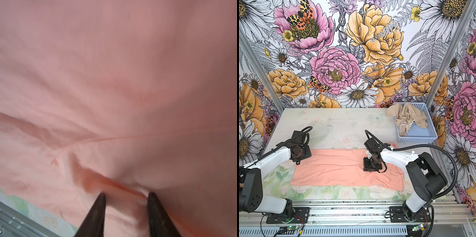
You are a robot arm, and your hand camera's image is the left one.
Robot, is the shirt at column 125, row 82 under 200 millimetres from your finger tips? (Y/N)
Y
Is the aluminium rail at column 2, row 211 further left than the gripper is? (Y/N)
Y
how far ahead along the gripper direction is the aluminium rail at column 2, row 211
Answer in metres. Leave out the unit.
0.099
